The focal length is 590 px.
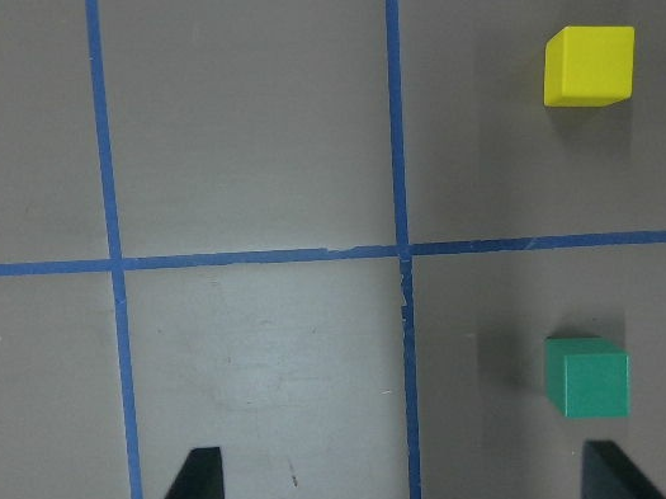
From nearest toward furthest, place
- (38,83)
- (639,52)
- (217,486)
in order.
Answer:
(217,486) < (639,52) < (38,83)

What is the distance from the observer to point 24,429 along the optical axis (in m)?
0.52

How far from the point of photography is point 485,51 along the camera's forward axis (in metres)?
0.46

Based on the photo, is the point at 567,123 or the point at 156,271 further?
the point at 156,271

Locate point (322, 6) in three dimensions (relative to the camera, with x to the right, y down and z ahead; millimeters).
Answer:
(-8, -192, 465)

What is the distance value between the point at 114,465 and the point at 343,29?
413 millimetres

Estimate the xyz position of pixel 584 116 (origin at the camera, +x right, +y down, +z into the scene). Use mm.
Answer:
(200, -106, 462)

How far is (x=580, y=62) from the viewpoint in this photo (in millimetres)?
413

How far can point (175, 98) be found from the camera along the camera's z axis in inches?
18.85

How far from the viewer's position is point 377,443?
0.50 metres

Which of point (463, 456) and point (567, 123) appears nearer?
point (567, 123)

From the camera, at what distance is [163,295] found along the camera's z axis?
0.50 metres

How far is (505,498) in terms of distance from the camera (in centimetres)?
49.7

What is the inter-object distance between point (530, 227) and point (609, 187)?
0.07m

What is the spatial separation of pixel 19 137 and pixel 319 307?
0.28 m

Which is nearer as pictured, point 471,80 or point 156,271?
point 471,80

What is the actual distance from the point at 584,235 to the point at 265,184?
0.26 m

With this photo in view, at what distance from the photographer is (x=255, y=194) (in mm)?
483

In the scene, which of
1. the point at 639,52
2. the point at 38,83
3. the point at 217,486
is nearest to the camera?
the point at 217,486

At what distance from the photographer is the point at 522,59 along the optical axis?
18.11 inches

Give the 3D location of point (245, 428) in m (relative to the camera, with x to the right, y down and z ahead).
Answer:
(-0.074, 0.152, 0.504)

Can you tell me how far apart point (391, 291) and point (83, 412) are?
0.928ft

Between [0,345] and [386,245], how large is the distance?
33.8 centimetres
